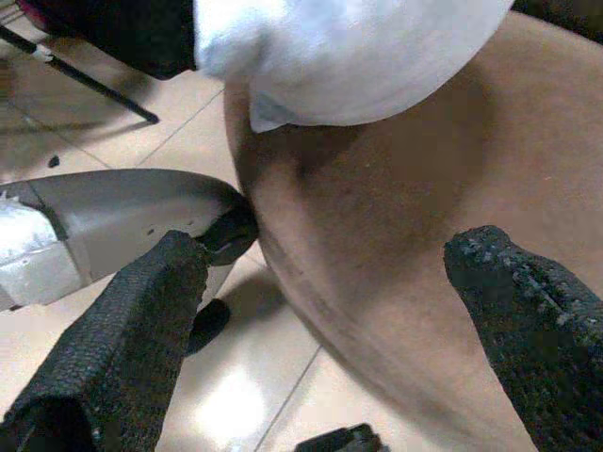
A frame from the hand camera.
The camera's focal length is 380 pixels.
### Estimate the camera's range to the brown seat located at <406, 226>.
(A) 517 millimeters
(B) 346 millimeters
B

### Estimate the camera's range to point <40, 57>.
(A) 314 millimeters
(B) 478 millimeters
(C) 726 millimeters
(D) 1104 millimeters
C

### Estimate the camera's range to point <164, 64>.
(A) 962 millimeters
(B) 1613 millimeters
A

### Estimate the camera's range to point <384, 247>.
(A) 342 millimeters
(B) 1257 millimeters
(C) 2409 millimeters
(D) 656 millimeters
A

### Estimate the camera's range to point <360, 87>.
(A) 106 millimeters
(B) 421 millimeters
(C) 211 millimeters
C

